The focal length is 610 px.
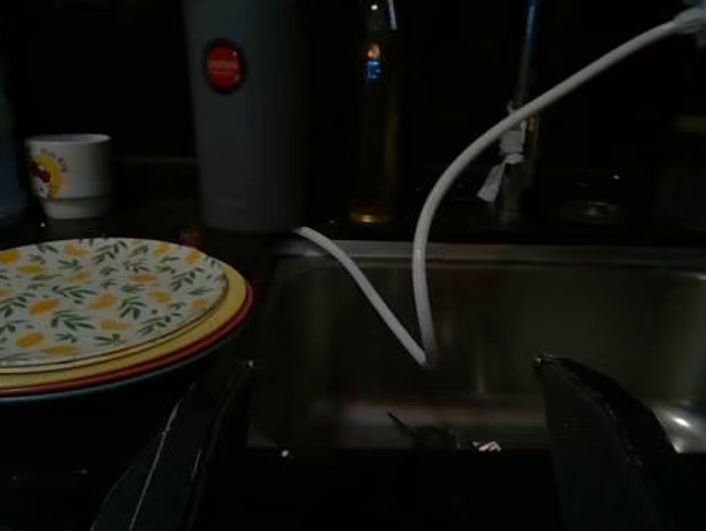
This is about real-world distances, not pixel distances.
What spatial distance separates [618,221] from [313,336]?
1.232ft

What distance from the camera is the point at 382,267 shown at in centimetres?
63.9

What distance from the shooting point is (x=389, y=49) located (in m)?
0.610

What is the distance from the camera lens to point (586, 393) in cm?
9.1

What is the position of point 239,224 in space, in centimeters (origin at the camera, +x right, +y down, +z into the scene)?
(-11.5, -4.2, 60.9)

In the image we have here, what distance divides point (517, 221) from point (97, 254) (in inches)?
17.85

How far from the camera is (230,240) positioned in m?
0.603

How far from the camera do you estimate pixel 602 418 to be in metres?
0.086

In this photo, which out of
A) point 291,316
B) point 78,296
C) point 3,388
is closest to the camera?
point 3,388

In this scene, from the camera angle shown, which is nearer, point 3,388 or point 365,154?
point 3,388

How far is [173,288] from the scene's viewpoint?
15.66 inches

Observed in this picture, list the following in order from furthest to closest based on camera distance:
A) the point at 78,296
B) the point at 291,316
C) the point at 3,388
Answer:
the point at 291,316 > the point at 78,296 > the point at 3,388

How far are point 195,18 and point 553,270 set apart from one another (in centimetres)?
43.6

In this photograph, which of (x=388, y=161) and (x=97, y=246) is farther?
(x=388, y=161)

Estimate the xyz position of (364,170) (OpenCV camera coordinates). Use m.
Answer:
(0.013, -0.104, 0.660)

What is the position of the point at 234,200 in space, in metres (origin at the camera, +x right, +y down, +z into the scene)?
(-0.118, -0.065, 0.600)

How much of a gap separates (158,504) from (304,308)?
0.531 metres

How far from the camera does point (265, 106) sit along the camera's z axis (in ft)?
1.865

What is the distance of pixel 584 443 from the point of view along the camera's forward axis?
0.297ft

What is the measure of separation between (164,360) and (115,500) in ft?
0.784

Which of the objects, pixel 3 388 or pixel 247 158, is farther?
pixel 247 158

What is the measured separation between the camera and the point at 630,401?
3.47 inches
